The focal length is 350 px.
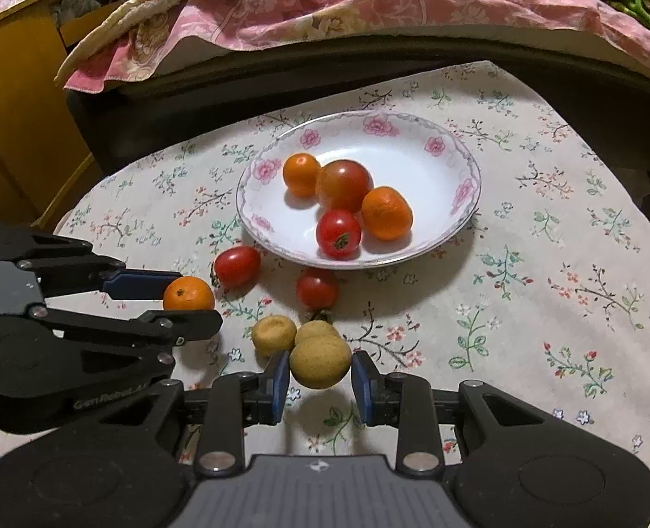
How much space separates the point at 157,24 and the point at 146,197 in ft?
0.781

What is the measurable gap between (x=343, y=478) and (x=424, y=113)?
379mm

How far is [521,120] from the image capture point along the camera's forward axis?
0.320 m

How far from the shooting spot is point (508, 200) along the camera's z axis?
0.255 metres

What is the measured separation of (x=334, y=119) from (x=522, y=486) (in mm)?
319

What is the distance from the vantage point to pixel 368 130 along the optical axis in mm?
307

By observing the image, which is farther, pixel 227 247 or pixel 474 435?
pixel 227 247

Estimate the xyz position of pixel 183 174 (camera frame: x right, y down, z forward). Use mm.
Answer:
(-153, -99, 349)

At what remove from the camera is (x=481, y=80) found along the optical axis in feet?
1.110

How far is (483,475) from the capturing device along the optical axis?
4.8 centimetres

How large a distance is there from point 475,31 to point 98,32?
0.485 metres

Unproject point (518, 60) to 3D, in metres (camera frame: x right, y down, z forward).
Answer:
(0.246, -0.262, 0.335)

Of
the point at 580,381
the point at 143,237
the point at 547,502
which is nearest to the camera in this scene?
the point at 547,502

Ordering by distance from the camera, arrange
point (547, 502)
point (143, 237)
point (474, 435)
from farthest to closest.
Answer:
1. point (143, 237)
2. point (474, 435)
3. point (547, 502)

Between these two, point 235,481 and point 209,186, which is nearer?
point 235,481

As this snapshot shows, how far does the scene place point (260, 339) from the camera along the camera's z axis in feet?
0.643

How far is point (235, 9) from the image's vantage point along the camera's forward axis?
1.041ft

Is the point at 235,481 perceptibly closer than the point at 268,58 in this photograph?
Yes

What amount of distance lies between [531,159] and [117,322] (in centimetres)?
34.8

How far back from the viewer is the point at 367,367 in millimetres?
117

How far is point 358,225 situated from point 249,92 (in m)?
0.275

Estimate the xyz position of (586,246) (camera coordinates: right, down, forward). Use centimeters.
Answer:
(20.3, -1.6, 21.3)

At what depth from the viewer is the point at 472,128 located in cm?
32.1
